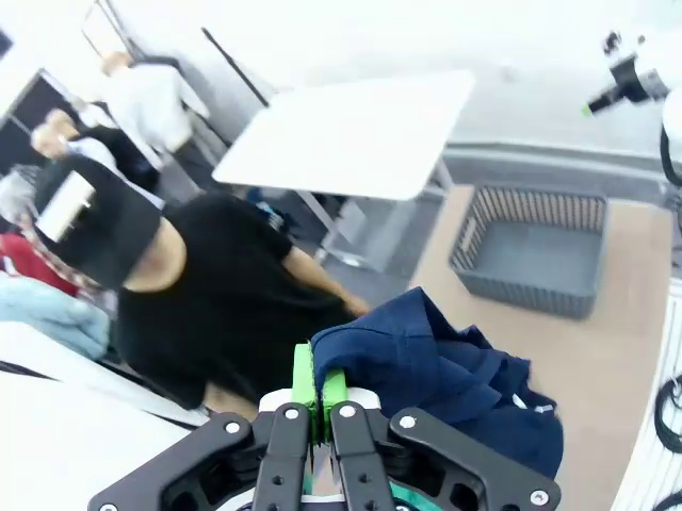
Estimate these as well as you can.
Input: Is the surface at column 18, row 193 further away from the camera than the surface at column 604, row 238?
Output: yep
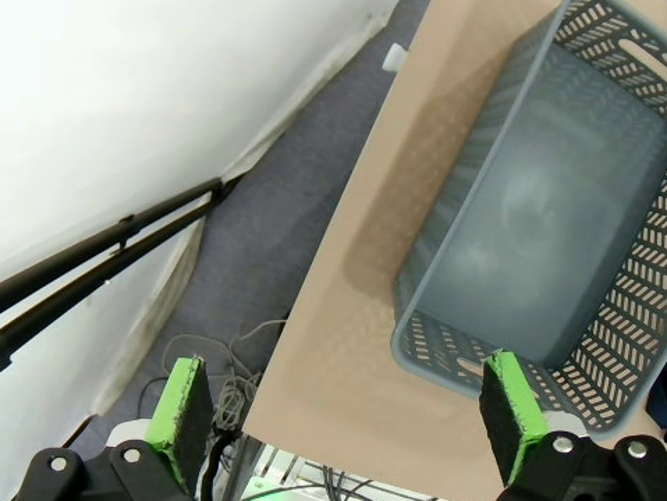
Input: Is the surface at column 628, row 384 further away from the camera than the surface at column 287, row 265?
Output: nope
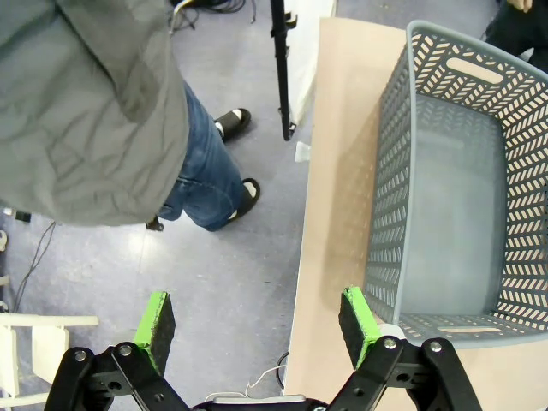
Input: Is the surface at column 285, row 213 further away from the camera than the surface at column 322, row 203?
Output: yep
